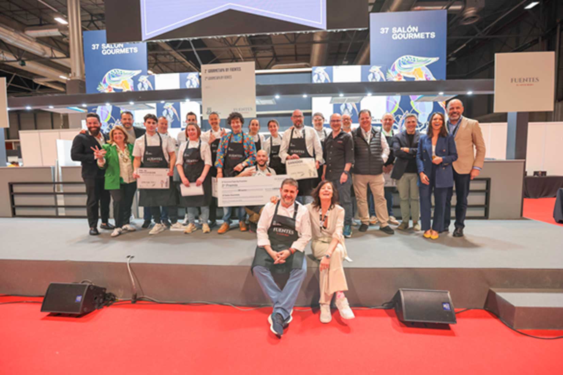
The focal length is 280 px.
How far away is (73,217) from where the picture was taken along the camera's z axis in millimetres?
4855

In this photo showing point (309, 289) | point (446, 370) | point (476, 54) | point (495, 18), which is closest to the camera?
point (446, 370)

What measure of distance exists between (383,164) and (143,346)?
316 centimetres

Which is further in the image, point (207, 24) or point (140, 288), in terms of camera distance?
point (207, 24)

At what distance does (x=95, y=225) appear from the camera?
12.0ft

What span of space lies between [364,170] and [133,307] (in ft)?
9.23

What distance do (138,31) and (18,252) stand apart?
9.99 ft

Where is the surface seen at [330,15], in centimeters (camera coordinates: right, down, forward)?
(61, -217, 358)

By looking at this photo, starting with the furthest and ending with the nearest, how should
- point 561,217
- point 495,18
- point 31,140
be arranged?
point 495,18 → point 31,140 → point 561,217

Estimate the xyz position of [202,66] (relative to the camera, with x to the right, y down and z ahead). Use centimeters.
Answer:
(-97, -148, 347)

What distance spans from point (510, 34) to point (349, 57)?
6185 millimetres

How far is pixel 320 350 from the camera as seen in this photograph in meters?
1.93

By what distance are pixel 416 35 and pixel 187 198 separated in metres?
6.80

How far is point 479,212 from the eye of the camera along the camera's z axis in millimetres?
4324

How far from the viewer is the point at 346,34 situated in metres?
10.9

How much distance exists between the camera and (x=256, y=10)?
3662mm

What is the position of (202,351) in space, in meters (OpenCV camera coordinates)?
(-0.54, 1.12, 1.93)

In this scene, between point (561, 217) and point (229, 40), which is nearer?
point (561, 217)

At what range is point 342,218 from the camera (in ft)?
8.21

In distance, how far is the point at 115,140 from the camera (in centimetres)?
354

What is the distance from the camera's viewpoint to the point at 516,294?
7.52ft

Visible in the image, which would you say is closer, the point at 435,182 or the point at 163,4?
the point at 435,182

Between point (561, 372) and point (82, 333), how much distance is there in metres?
3.23
